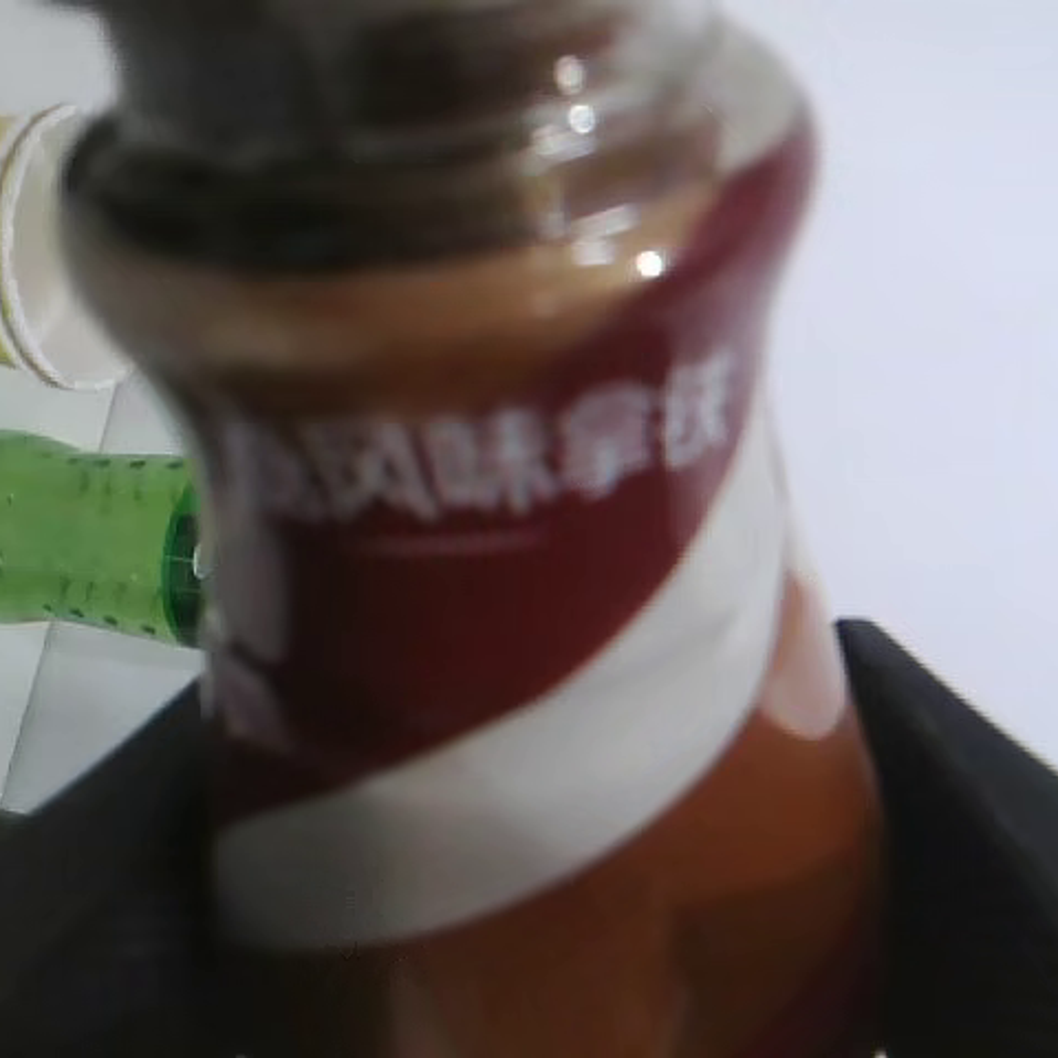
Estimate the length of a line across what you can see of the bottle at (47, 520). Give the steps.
Real size: about 5.8 cm
Endpoints: (35, 619), (57, 442)
Apparent size = sqrt((57 - 35)^2 + (619 - 442)^2) = 178 px
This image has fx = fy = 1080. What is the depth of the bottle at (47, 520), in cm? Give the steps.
Depth = focal length * real size / apparent size = 1080 * 5.8 / 178 = 35.2 cm
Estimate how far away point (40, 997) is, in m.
0.065
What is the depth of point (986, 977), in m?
0.077
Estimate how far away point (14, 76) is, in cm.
35.8
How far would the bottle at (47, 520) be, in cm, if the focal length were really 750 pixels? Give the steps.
Depth = focal length * real size / apparent size = 750 * 5.8 / 178 = 24.4 cm
